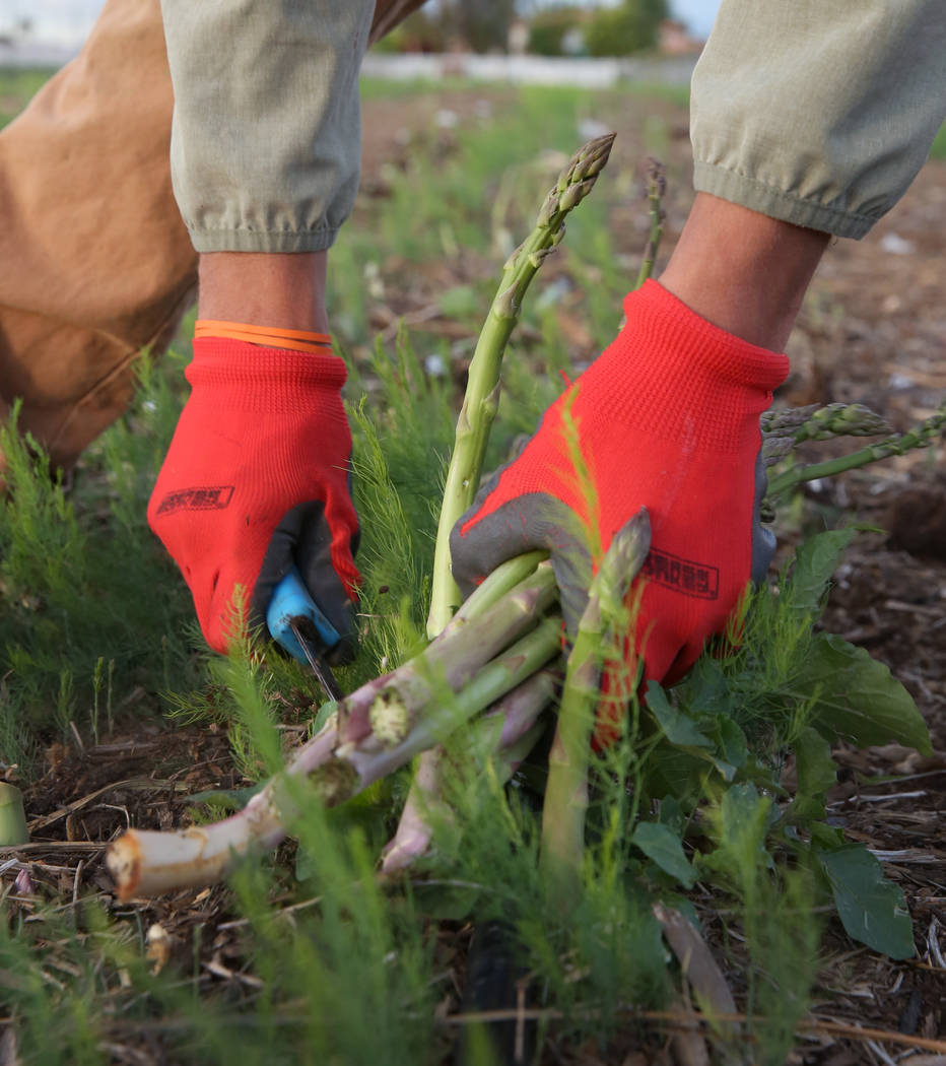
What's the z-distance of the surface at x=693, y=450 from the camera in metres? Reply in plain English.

Depth: 0.755 m.

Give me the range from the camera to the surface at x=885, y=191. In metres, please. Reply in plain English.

Estimated at 0.746 m.

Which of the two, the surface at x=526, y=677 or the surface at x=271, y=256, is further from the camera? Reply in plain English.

The surface at x=271, y=256 is deeper.

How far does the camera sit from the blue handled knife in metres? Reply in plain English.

It's 0.806 m away.

